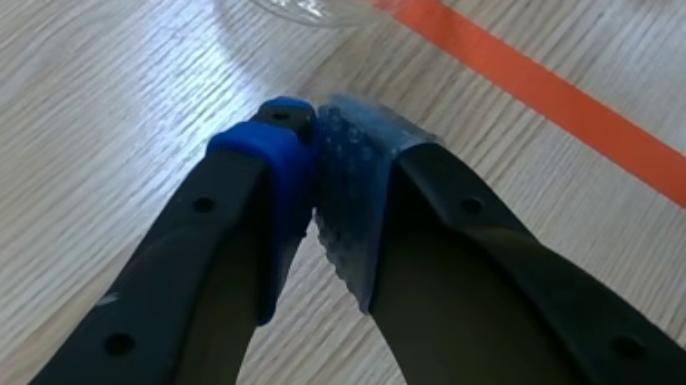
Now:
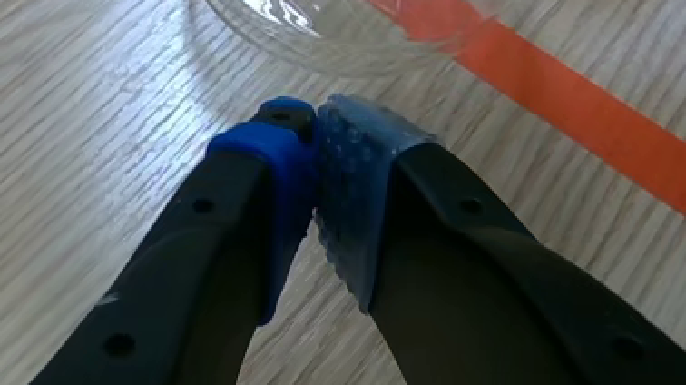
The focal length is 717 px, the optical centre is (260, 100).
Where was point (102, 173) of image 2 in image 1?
[159, 88]
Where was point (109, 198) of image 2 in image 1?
[164, 103]
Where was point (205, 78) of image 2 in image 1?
[228, 30]
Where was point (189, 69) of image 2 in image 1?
[217, 25]
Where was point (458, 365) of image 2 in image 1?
on the gripper
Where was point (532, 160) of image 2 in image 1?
[445, 82]
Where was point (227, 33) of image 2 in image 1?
[244, 1]
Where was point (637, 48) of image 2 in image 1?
[526, 12]
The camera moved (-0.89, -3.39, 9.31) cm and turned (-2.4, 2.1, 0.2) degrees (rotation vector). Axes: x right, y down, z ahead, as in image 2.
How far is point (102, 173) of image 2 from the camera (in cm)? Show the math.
In image 1: (159, 88)
Lens distortion: small
Without the rotation = (159, 88) rotated by (2.4, -2.1, -0.2) degrees = (132, 58)
Shift in y = 58 - 173 = -115 px
Pixels from centre = 58 - 100 = -42 px
Depth = (focal length * move down - pixels from centre * move ahead) / shift = (717 * (-3.39) - (-42) * 9.31) / (-115) = (-2430.63 - (-391.02)) / (-115) = -2039.61 / (-115) = 17.7 cm
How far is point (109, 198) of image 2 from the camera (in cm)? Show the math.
In image 1: (164, 103)
Lens distortion: small
Without the rotation = (164, 103) rotated by (2.4, -2.1, -0.2) degrees = (137, 73)
Shift in y = 73 - 198 = -125 px
Pixels from centre = 73 - 100 = -27 px
Depth = (focal length * move down - pixels from centre * move ahead) / shift = (717 * (-3.39) - (-27) * 9.31) / (-125) = (-2430.63 - (-251.37)) / (-125) = -2179.26 / (-125) = 17.4 cm
